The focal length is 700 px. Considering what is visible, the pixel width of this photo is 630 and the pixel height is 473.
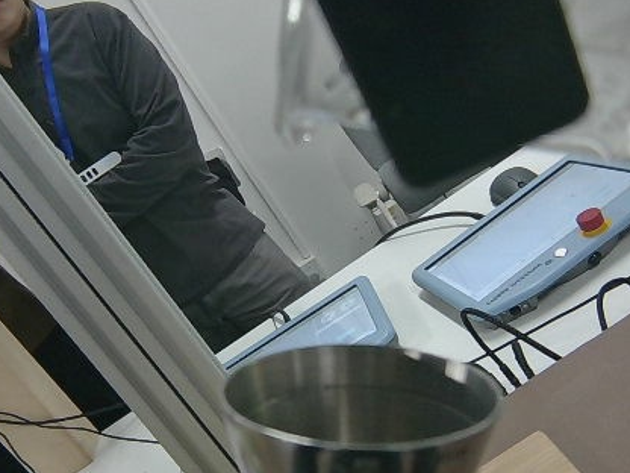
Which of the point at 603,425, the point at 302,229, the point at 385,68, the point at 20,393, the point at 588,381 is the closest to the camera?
the point at 385,68

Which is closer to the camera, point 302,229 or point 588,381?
point 588,381

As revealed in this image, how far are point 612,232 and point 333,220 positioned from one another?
1.732 meters

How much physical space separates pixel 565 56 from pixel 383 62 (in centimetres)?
3.0

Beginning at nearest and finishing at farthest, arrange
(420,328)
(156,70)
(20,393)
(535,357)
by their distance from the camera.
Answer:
(535,357)
(420,328)
(20,393)
(156,70)

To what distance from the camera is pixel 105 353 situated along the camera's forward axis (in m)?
0.451

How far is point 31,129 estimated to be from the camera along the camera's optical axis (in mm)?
413

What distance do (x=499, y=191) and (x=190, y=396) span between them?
2.447ft

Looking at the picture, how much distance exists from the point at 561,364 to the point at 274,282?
3.230 feet

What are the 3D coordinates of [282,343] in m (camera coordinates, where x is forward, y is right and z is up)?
(1.042, -0.048, -0.159)

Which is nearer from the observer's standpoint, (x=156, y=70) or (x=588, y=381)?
(x=588, y=381)

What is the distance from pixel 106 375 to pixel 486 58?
39.7 centimetres

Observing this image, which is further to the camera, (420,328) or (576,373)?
(420,328)

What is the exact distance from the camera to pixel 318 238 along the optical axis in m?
2.509

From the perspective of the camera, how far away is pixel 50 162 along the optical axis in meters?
0.419

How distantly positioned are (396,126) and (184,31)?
226.9 centimetres

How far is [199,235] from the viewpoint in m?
1.427

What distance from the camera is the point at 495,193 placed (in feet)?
3.601

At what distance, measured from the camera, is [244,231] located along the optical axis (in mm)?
1502

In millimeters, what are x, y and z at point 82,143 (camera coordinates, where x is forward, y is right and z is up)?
(1342, -444, 178)

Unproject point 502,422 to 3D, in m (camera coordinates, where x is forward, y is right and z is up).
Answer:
(0.523, 0.139, -0.138)

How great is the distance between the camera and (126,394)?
46.2cm

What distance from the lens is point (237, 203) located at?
1557 millimetres
